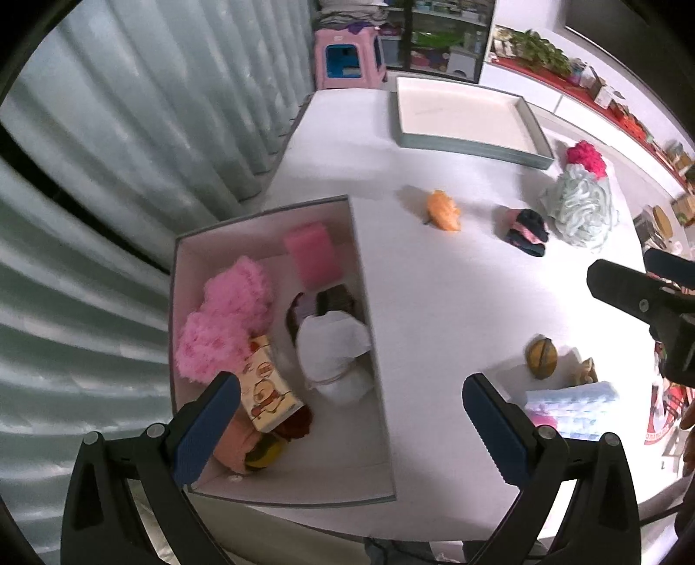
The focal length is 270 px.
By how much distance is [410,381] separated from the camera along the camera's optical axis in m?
0.286

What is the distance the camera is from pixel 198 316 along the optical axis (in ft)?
0.762

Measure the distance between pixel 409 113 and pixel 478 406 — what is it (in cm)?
49.1

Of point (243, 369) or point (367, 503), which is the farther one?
point (243, 369)

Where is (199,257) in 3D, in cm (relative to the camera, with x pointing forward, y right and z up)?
(29.7, -18.8, 5.0)

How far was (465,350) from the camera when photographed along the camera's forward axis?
28.9 cm

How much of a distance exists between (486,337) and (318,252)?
8.70 inches

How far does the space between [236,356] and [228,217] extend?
2.772ft

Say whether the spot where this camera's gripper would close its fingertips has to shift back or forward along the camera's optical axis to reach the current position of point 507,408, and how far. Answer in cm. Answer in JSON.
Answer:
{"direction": "back", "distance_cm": 5.5}

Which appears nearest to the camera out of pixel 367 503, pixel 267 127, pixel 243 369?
pixel 367 503

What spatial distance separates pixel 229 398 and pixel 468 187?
40.1 centimetres

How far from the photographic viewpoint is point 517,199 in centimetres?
34.1

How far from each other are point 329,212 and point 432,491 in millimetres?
337

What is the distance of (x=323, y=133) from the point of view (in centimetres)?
40.6

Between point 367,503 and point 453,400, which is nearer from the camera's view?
point 367,503

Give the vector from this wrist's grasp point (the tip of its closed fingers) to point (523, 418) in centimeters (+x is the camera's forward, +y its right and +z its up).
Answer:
(-6.1, 5.9, -0.6)

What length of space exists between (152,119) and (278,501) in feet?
2.564

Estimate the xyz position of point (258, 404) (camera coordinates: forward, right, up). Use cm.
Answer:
(23.4, -8.7, -10.4)

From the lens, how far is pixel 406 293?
1.033ft

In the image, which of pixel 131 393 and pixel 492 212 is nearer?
pixel 492 212

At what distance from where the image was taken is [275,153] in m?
1.092

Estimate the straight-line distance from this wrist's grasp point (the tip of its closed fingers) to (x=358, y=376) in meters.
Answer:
0.120

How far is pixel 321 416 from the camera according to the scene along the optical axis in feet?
0.915

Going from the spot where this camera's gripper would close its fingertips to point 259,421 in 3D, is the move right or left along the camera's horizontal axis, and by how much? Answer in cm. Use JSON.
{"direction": "left", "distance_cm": 8.5}

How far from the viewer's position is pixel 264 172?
105.6 cm

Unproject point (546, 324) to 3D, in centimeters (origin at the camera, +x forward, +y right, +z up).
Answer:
(28.5, 26.2, -3.6)

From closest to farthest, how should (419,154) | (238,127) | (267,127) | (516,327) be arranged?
(516,327)
(419,154)
(238,127)
(267,127)
